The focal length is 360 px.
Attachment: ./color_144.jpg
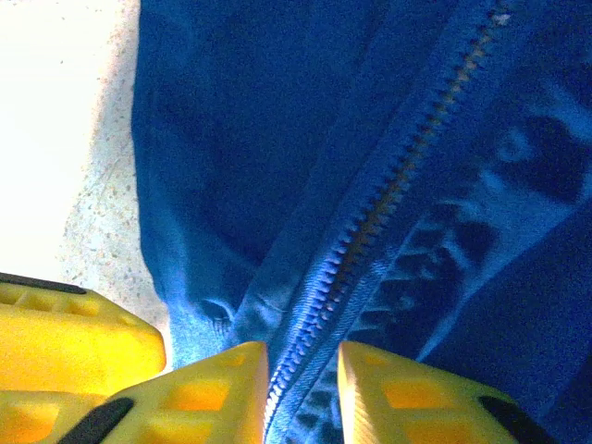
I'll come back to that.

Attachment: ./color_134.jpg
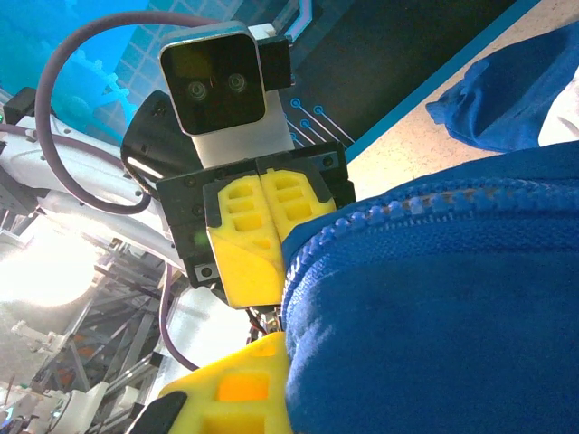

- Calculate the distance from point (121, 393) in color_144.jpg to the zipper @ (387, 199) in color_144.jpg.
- 2.9 in
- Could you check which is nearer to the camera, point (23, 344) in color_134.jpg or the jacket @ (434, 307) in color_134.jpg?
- The jacket @ (434, 307) in color_134.jpg
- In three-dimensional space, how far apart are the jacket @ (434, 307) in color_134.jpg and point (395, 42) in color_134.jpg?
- 23.7 in
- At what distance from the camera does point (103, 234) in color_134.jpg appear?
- 16.0 in
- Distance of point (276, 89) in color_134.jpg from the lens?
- 7.0 in
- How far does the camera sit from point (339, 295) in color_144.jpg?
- 4.1 in
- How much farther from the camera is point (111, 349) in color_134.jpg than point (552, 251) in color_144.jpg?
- 133.5 in
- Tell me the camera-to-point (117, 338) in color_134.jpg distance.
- 137.6 in
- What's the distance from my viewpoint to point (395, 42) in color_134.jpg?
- 22.1 in
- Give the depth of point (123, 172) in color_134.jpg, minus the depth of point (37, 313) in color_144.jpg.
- 8.8 in
